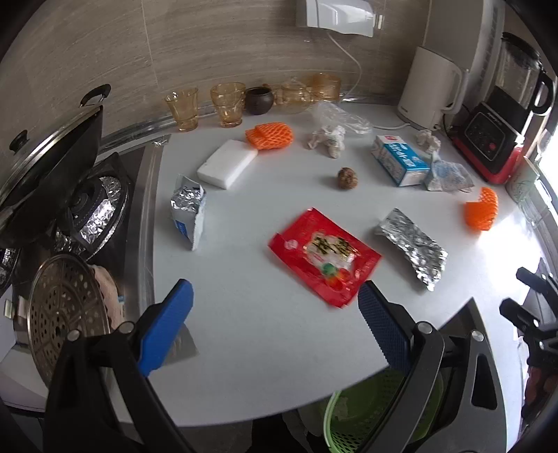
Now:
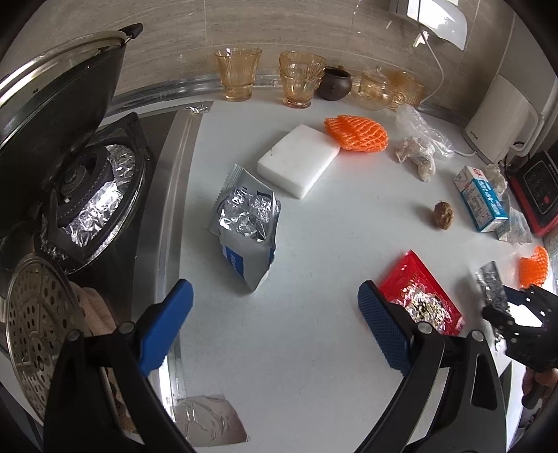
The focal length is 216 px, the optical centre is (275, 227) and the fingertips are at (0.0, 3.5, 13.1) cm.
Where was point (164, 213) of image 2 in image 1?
[141, 221]
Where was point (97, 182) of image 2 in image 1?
[97, 200]
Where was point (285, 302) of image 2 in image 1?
[216, 251]
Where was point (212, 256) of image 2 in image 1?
[172, 232]
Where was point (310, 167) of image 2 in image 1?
[231, 167]
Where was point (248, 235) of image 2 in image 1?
[185, 210]
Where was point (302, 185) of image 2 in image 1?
[225, 180]
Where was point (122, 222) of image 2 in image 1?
[116, 224]
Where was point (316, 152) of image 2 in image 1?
[236, 156]
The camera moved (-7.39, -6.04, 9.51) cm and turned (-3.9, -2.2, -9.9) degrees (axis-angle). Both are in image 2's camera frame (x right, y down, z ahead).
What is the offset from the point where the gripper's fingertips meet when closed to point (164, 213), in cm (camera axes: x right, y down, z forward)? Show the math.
Match in image 1: (141, 221)
Lens distortion: too large to triangulate
Depth ≈ 19.1 cm
Right of the camera ≈ -10.9 cm
Down from the camera ≈ -1.4 cm
Offset = (right, down, depth) - fingertips = (-10.9, -1.4, 19.1) - (0.0, 3.5, 13.1) = (-10.9, -4.9, 6.0) cm
Would closing now pinch that exact spot? no
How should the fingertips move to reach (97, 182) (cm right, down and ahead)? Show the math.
Match in image 1: (97, 200)
Lens distortion: too large to triangulate
Depth ≈ 16.9 cm
Right of the camera ≈ -19.1 cm
Down from the camera ≈ -4.9 cm
Offset = (right, down, depth) - fingertips = (-19.1, -4.9, 16.9) - (0.0, 3.5, 13.1) = (-19.1, -8.4, 3.8) cm
Would closing now pinch that exact spot? no
